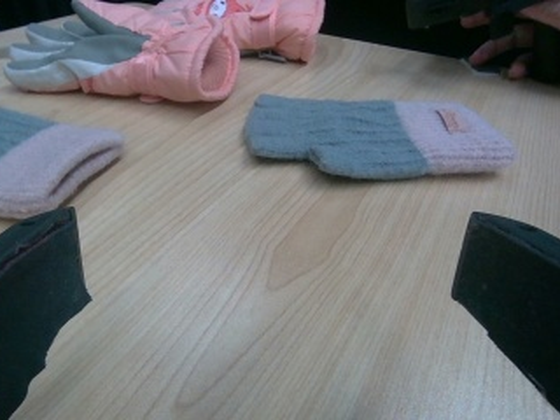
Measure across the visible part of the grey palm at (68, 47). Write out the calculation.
Physical size ≈ 9.7 cm
Edges: (11, 81), (113, 22)
Size in pixels = √((113 − 11)² + (81 − 22)²) = 118 px
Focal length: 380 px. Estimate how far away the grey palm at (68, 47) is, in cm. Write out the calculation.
Depth = focal length × physical size ÷ size in pixels = 380 × 9.7 ÷ 118 = 31.2 cm
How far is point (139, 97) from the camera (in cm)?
31.2
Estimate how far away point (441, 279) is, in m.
0.17
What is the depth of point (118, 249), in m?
0.18
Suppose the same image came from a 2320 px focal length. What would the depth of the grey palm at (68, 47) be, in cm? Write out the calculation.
Depth = focal length × physical size ÷ size in pixels = 2320 × 9.7 ÷ 118 = 190.7 cm
